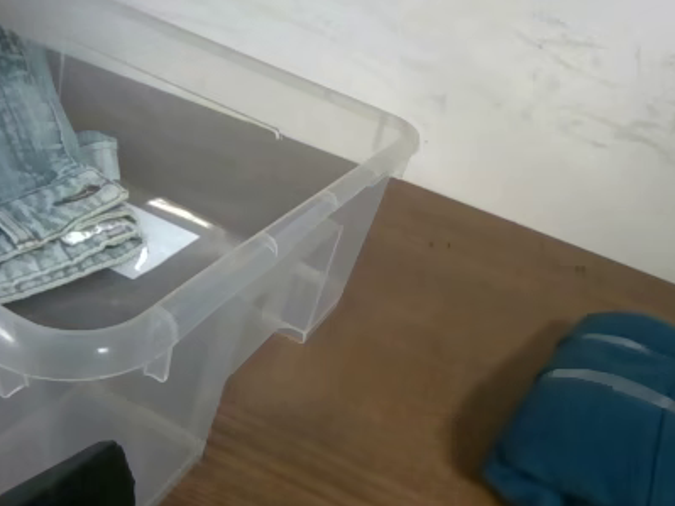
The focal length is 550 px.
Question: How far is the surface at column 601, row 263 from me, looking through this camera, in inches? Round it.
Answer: From the viewpoint of this photo, the surface at column 601, row 263 is 23 in away.

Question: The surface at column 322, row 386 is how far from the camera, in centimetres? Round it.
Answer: The estimated depth of the surface at column 322, row 386 from the camera is 33 cm.

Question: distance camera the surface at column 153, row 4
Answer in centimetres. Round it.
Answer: Seen from the camera, the surface at column 153, row 4 lies at a depth of 64 cm.

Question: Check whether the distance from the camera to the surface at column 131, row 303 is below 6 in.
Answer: No

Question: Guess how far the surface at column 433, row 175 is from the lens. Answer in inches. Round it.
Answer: From the viewpoint of this photo, the surface at column 433, row 175 is 24 in away.

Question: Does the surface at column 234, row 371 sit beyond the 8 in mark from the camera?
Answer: Yes

